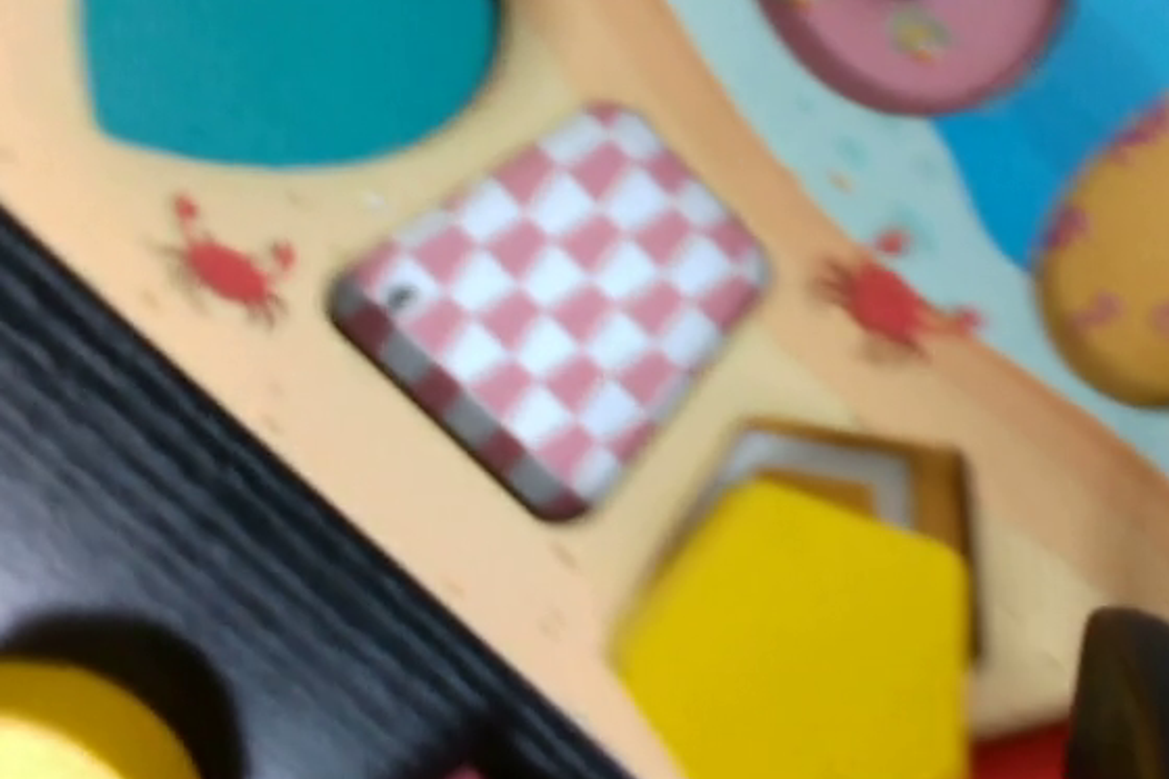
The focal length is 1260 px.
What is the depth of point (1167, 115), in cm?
12.0
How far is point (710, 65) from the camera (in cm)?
11.4
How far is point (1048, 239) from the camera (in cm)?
12.1
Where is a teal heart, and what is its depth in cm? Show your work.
Pixel: (289, 19)
Edge pixels: (82, 3), (495, 3)
Apparent size = 495 − 82 = 413 px
True size ≈ 3.4 cm
Depth = focal length × true size ÷ apparent size = 1260 × 3.4 ÷ 413 = 10.4 cm
